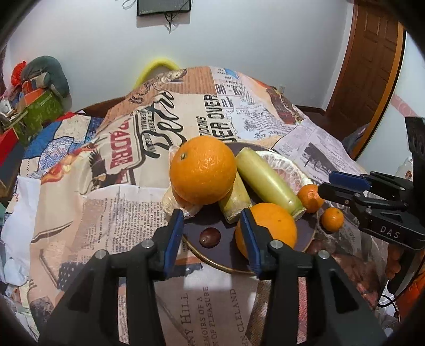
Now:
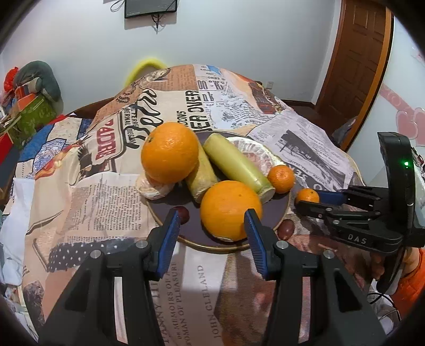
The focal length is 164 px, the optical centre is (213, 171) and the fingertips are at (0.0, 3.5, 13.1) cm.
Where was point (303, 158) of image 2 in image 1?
[326, 174]
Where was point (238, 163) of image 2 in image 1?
[271, 182]
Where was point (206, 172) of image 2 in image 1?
[240, 193]
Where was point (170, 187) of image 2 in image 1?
[201, 206]
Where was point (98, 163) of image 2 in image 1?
[113, 173]
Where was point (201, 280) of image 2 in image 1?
[234, 303]
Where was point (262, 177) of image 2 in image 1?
[294, 198]
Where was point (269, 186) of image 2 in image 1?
[302, 208]
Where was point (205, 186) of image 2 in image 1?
[241, 208]
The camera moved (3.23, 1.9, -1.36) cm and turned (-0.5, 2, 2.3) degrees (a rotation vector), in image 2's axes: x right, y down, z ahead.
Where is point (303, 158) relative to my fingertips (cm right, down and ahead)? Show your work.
Same point in image 1: (326, 174)
Lens distortion: too large to triangulate
Estimated depth ~ 27.1 cm
Right of the camera ~ 16.9 cm
Down from the camera ~ -2.4 cm
Offset = (right, down, depth) - fingertips = (16.9, -2.4, 27.1) - (0.0, 3.5, 13.1) = (16.9, -5.9, 14.0) cm
If I closed now, would that point be between the fingertips? no
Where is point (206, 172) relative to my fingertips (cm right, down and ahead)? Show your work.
Same point in image 1: (240, 193)
Lens distortion: small
Without the rotation = (240, 193) rotated by (0.5, -2, -2.3) degrees = (235, 190)
Shift in x = 235 - 206 = 29 px
Pixels from centre = 235 - 213 = 22 px
Depth = (focal length * move right - pixels from centre * move ahead) / shift = (164 * 3.23 - 22 * (-1.36)) / 29 = (529.72 - (-29.92)) / 29 = 559.64 / 29 = 19.3 cm
Right of the camera = (x - centre x) * depth / focal length = (206 - 213) * 19.3 / 164 = -0.8 cm
Down from the camera = (y - centre y) * depth / focal length = (172 - 171) * 19.3 / 164 = 0.1 cm
Offset = (right, down, depth) - fingertips = (-0.8, 0.1, 19.3) - (0.0, 3.5, 13.1) = (-0.8, -3.4, 6.2) cm
If I closed now, would that point be between the fingertips? no
